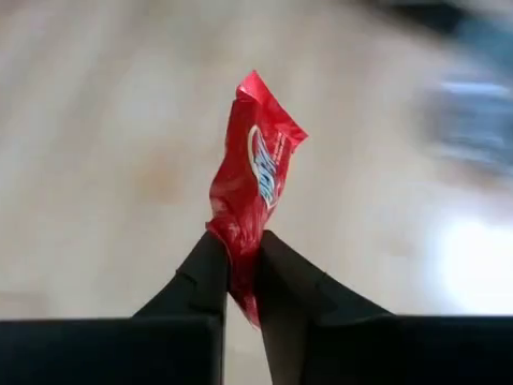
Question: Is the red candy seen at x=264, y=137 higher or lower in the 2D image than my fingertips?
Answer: higher

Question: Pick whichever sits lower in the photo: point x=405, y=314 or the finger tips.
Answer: point x=405, y=314

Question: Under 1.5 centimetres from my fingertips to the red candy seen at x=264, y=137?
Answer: no

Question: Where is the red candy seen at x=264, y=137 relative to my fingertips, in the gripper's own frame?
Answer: 0.4 centimetres right, then 3.4 centimetres up, then 0.6 centimetres forward

